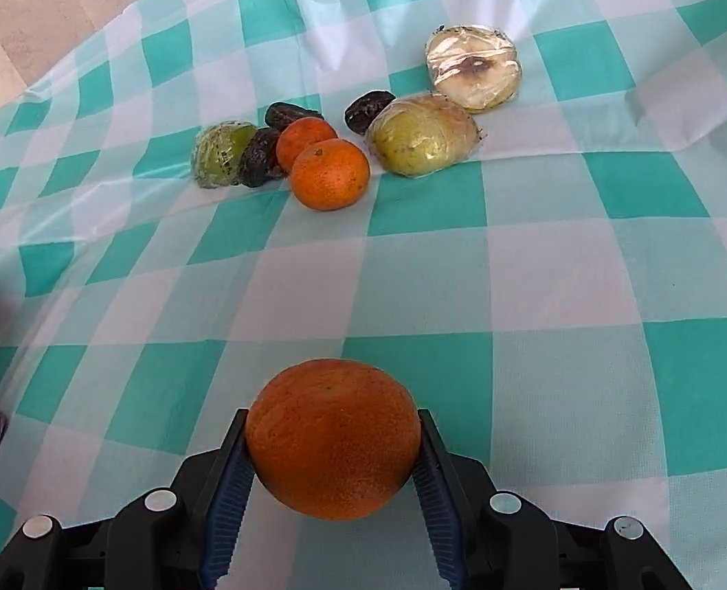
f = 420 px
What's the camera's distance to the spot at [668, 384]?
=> 4.4 in
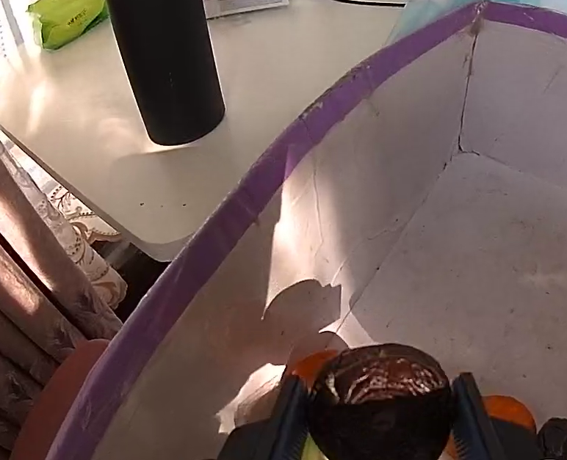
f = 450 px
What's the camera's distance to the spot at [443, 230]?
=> 10.2 in
